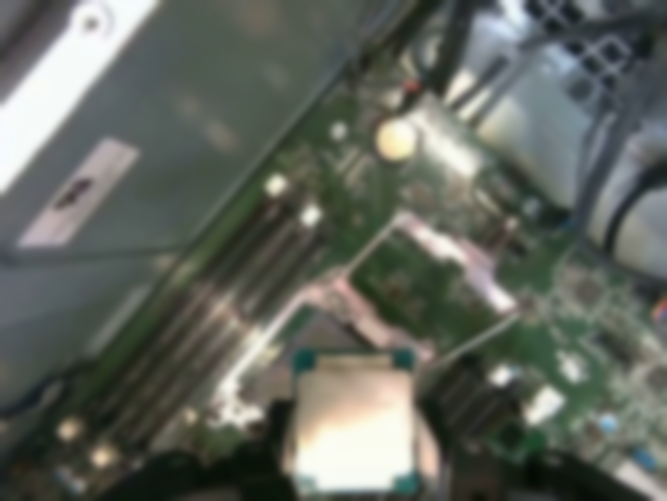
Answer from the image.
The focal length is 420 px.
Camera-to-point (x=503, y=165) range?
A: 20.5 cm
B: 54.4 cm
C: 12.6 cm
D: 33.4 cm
A

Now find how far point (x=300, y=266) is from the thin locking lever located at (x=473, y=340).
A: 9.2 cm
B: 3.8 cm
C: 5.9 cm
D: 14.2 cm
A

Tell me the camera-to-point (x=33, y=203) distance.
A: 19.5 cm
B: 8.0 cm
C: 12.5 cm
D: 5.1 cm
B

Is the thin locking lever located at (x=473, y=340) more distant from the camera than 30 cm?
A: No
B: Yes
A

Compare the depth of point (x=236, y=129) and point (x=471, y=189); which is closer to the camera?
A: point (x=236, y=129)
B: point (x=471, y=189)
A

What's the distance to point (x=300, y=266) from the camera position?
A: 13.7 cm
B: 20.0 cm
B

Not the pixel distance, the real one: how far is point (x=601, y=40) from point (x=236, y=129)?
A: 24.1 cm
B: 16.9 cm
B

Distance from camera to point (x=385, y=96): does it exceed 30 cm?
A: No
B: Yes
A

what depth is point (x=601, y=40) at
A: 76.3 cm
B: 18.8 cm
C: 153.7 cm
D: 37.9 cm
B

